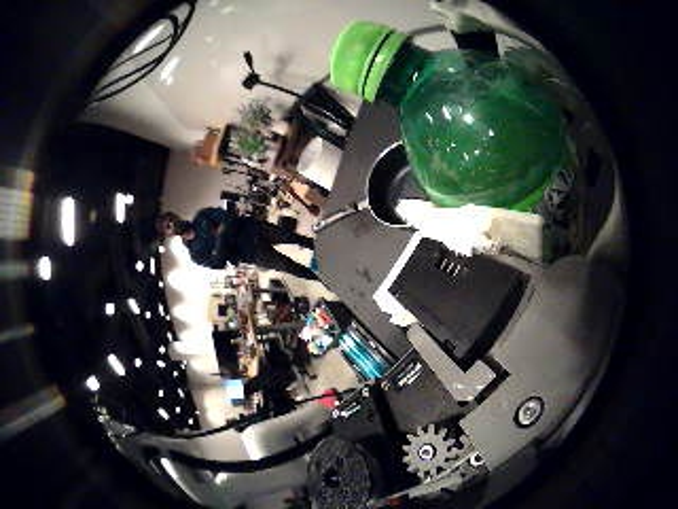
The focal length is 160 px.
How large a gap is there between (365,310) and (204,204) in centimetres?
671.7

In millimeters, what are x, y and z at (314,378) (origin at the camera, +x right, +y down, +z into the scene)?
(-407, 2111, 2228)

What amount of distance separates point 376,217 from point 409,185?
0.144 m

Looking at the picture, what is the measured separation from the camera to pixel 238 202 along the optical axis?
15.617 feet

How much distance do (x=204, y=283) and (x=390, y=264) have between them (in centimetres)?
730.6

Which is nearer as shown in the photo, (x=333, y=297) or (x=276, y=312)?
(x=333, y=297)

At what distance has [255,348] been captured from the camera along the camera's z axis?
58.74 inches

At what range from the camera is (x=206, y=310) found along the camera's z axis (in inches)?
208.11

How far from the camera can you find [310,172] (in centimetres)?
101.8

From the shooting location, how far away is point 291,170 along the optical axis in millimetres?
1179

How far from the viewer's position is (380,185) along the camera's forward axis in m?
0.404

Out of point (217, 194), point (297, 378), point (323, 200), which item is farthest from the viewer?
point (217, 194)

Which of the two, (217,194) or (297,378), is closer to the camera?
(297,378)

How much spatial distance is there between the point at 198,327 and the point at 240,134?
7077 mm

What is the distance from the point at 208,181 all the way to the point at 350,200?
6411mm

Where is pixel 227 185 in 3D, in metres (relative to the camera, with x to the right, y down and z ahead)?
(-3.973, -2.319, 4.835)

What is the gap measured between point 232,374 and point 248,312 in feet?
3.668

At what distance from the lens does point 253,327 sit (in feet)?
5.357

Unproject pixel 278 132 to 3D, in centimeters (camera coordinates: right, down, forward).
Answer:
(-46.9, -91.3, 103.6)

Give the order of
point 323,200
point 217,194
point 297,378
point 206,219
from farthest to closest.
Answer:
point 217,194
point 297,378
point 323,200
point 206,219

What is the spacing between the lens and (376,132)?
487 millimetres

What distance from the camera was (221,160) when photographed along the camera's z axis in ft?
5.543

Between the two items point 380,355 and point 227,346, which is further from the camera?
point 227,346
